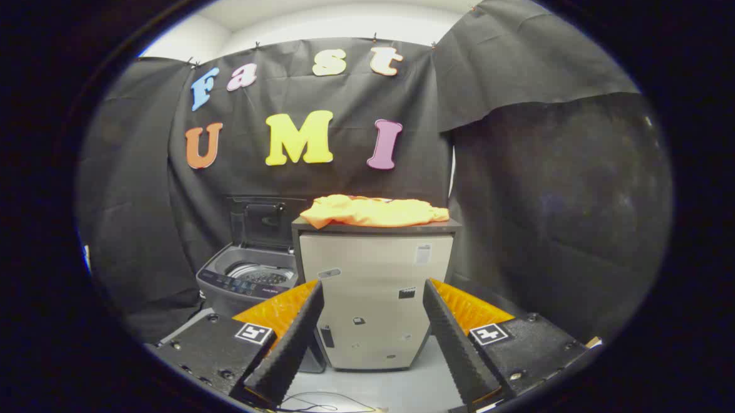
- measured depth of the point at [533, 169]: 44.3 cm.
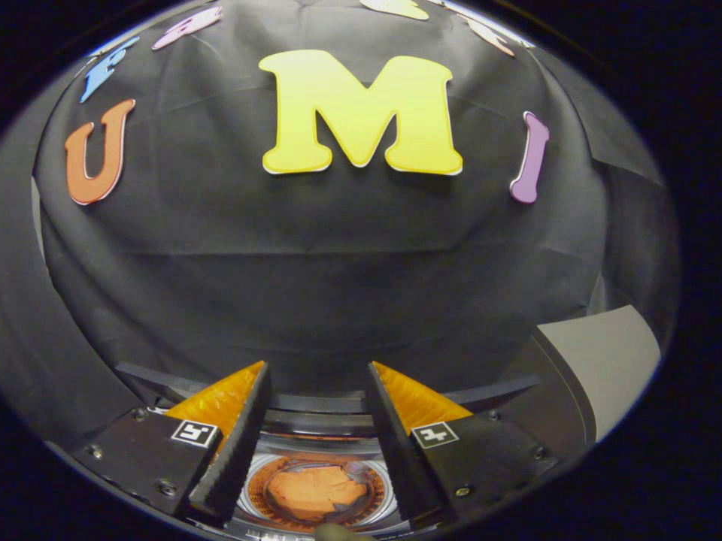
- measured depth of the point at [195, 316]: 51.2 cm.
